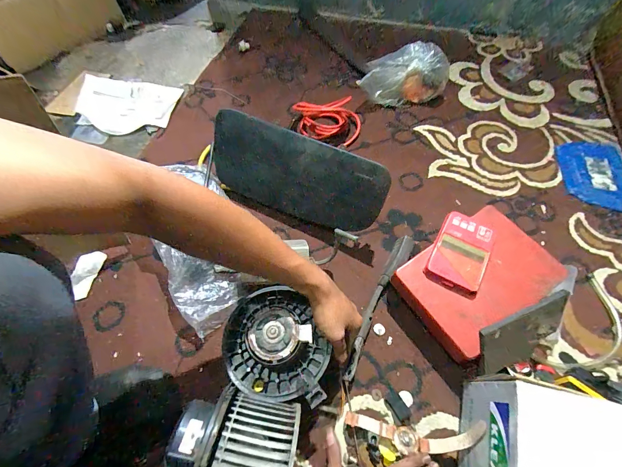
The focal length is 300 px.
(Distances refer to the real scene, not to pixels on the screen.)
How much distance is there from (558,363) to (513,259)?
18.6 centimetres

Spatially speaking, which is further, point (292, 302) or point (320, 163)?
point (320, 163)

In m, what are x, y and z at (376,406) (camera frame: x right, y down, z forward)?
(0.104, 0.275, 0.478)

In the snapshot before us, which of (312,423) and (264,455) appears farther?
(312,423)

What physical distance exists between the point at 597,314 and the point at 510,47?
0.850m

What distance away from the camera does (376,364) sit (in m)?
0.509

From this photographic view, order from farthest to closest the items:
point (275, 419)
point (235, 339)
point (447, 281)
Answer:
point (447, 281), point (235, 339), point (275, 419)

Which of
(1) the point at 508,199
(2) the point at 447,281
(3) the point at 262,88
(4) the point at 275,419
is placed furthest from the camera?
(3) the point at 262,88

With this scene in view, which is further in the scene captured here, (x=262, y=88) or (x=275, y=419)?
(x=262, y=88)

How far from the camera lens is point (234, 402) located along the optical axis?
374 mm

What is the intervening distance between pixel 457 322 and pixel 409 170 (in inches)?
14.94

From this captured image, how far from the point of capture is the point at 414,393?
0.487 metres

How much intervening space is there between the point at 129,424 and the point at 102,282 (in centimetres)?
26.4

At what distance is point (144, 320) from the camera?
0.555 m

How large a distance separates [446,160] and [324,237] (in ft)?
1.203

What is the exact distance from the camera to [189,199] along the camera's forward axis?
289mm

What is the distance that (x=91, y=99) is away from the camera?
80.8cm

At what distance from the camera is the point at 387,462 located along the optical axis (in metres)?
0.427

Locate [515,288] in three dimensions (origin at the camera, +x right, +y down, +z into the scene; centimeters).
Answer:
(32.5, 8.7, 47.7)

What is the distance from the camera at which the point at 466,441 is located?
408 mm

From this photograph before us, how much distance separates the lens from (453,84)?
827mm

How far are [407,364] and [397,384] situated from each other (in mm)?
37

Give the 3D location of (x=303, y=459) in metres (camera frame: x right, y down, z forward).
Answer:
(-0.011, 0.336, 0.446)
